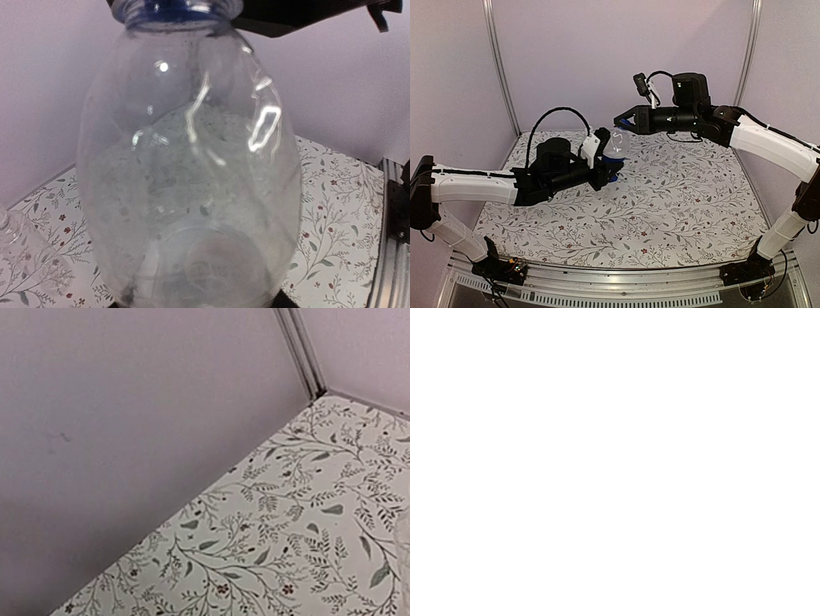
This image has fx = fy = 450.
(1) From the camera's point of view, which is nearer: pixel 93,571 or pixel 28,366?
Solution: Pixel 28,366, I think.
(2) Depth to pixel 352,438, please. Report lengths in cm.
Solution: Pixel 352,438 sits about 69.7cm away.
(3) What is the distance between the camera and pixel 205,536, in cm?
Solution: The depth is 66.9cm.
(4) Pick the nearer of pixel 195,433 and pixel 149,574.
Solution: Pixel 149,574 is nearer.
(5) How far is pixel 345,437 from where the picture was taken, in cm?
Solution: That's 70.8cm.
(6) Estimate, in the real 3D scene, the distance from pixel 205,536 to pixel 149,574. Report lengths in cm.
Solution: The distance is about 10.0cm.
(7) Compute the norm of the vector from pixel 93,571 to pixel 352,438. Report lengths in cm.
Solution: Straight line: 48.9cm.
